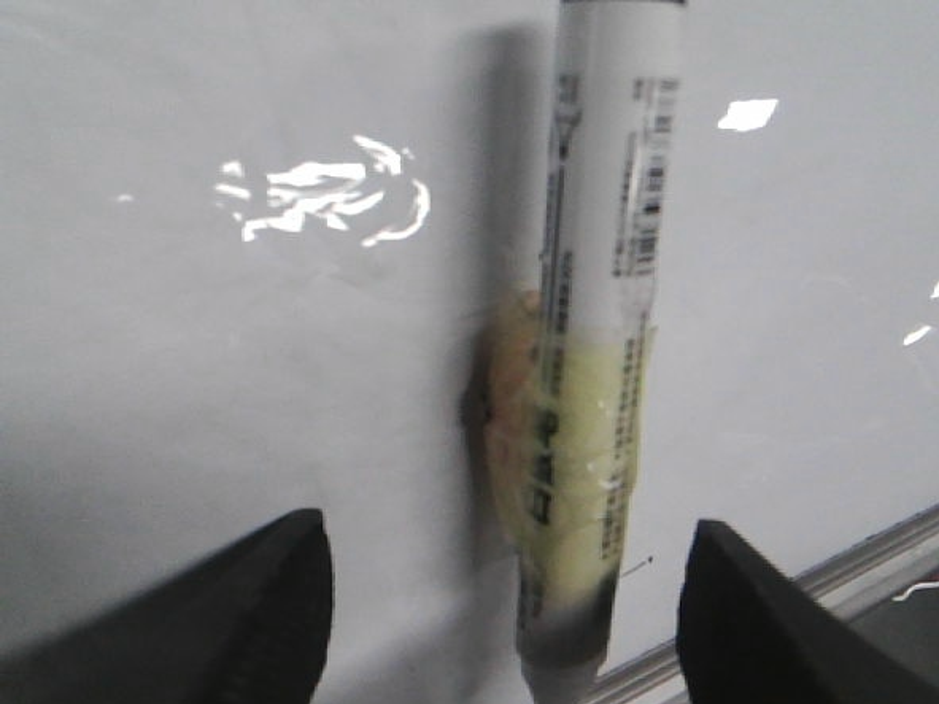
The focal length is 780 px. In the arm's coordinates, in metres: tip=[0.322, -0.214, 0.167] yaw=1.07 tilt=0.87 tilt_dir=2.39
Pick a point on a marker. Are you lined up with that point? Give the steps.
Marker: pixel (574, 425)
Going straight down, the gripper lands at: (506, 572)
Offset right in the picture: about 0.001 m
Offset up in the picture: about 0.014 m
Picture right, in the arm's axes = (cos(yaw), sin(yaw)) = (cos(1.07), sin(1.07)) = (0.480, 0.877)
Picture up, in the arm's axes = (-sin(yaw), cos(yaw)) = (-0.877, 0.480)
Move = offset right * picture right + offset up * picture up = 0.001 * (0.480, 0.877) + 0.014 * (-0.877, 0.480) = (-0.012, 0.008) m
Target = tip + move = (0.322, -0.214) + (-0.012, 0.008) = (0.310, -0.206) m
Distance to move = sqrt((-0.012)^2 + 0.008^2) = 0.014 m
Lined up (within 0.02 m)? 0.014 < 0.02, so yes
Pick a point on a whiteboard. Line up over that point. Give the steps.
Whiteboard: pixel (242, 324)
Going straight down, the gripper lands at: (506, 572)
Offset right in the picture: about -0.043 m
Offset up in the picture: about 0.028 m
Picture right, in the arm's axes = (cos(yaw), sin(yaw)) = (cos(1.07), sin(1.07)) = (0.480, 0.877)
Picture up, in the arm's axes = (-sin(yaw), cos(yaw)) = (-0.877, 0.480)
Move = offset right * picture right + offset up * picture up = -0.043 * (0.480, 0.877) + 0.028 * (-0.877, 0.480) = (-0.045, -0.024) m
Target = tip + move = (0.322, -0.214) + (-0.045, -0.024) = (0.277, -0.238) m
Distance to move = sqrt((-0.045)^2 + (-0.024)^2) = 0.051 m
Lined up to begin with (within 0.02 m)? 0.051 >= 0.02, so no
